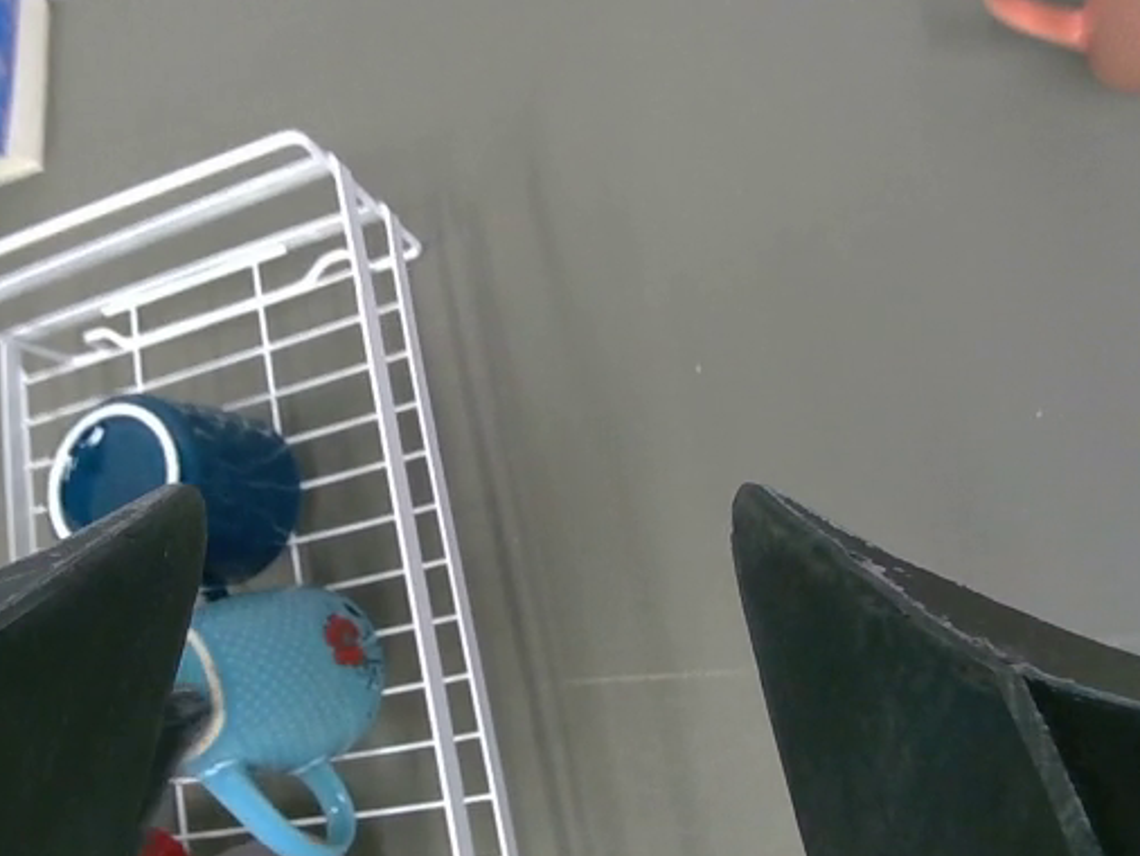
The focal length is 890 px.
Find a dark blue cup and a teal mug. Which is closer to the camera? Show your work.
Dark blue cup: at (136, 444), depth ≈ 38.9 cm
Teal mug: at (287, 663), depth ≈ 35.2 cm
Depths: 35.2 < 38.9
Answer: teal mug
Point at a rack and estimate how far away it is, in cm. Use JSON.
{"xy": [242, 280], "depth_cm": 53.9}
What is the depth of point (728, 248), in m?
0.448
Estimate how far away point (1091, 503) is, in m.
0.372
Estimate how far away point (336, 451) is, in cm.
49.8
